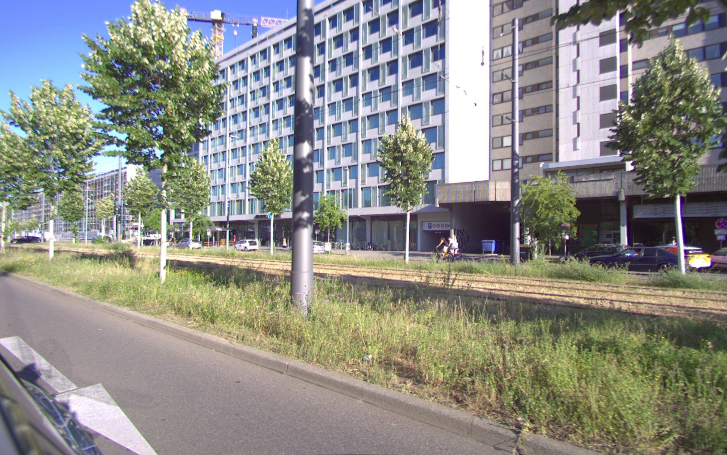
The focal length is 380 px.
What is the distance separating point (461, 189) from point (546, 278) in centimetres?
2286

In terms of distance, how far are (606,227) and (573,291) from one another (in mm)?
34405

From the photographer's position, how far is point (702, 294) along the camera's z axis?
9066mm

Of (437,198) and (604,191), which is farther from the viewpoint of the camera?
(437,198)

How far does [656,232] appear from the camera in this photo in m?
46.4

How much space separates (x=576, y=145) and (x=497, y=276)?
111 ft

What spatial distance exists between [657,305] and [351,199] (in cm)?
3995

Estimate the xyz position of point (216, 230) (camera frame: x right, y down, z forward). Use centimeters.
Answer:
(-2371, 75, 6315)

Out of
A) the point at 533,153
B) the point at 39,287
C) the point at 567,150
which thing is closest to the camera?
the point at 39,287

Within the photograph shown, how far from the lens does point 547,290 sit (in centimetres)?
970

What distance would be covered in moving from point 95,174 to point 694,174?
22544 millimetres

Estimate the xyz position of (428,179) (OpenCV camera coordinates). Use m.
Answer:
(3.29, -2.10, 17.62)

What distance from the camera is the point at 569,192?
88.1 feet

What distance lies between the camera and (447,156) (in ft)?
127

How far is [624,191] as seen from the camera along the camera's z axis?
28.4 meters

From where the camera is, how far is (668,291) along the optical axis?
9.52m

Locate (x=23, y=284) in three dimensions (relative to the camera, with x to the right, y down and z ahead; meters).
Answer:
(-9.91, 1.68, 11.20)

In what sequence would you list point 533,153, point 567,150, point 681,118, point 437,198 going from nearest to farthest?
point 681,118 < point 437,198 < point 567,150 < point 533,153

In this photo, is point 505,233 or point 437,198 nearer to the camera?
point 437,198

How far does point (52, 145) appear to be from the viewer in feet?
50.3

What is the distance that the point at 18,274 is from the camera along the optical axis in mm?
13075

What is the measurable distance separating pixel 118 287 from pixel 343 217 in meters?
32.5

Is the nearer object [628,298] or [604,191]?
[628,298]
